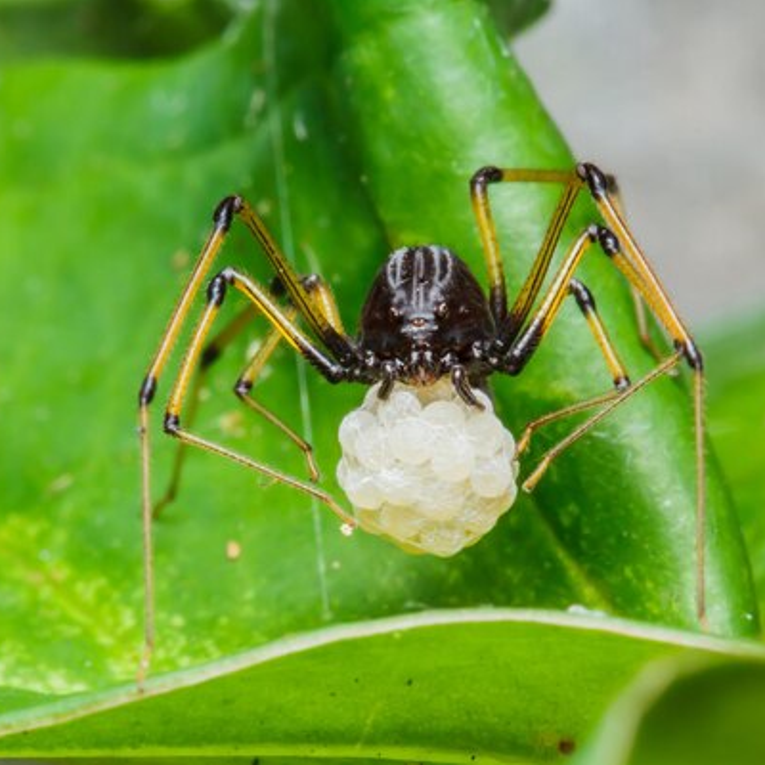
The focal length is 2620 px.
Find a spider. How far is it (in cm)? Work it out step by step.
Position in the image: (417, 335)
Edges: (142, 385), (662, 289)
Apparent span = sqrt((662 - 142)**2 + (385 - 289)**2) = 529 px
Actual span ~ 1.2 cm
Depth = focal length * actual span / apparent span = 2620 * 1.2 / 529 = 5.9 cm
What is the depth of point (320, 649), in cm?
4.6
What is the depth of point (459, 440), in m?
0.056
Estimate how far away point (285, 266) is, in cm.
6.1
